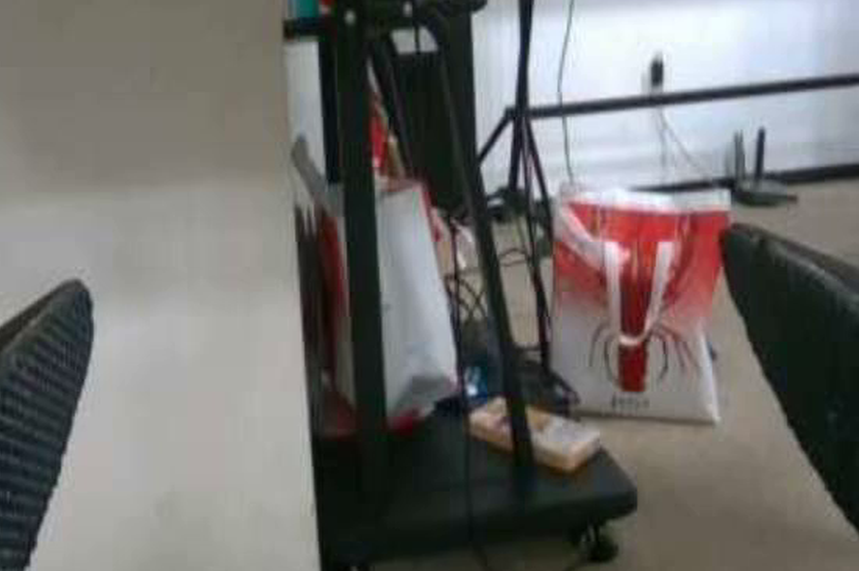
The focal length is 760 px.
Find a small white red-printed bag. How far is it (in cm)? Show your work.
Location: (638, 306)
Edge pixels: (552, 301), (711, 307)
Apparent size = sqrt((711 - 552)**2 + (307 - 301)**2) = 159 px
Physical size ~ 26.5 cm
Distance = focal length * physical size / apparent size = 760 * 26.5 / 159 = 126.7 cm
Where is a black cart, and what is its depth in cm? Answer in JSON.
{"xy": [461, 470], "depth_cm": 108.3}
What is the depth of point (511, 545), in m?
1.07
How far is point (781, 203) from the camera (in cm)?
283.1
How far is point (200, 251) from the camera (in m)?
0.86
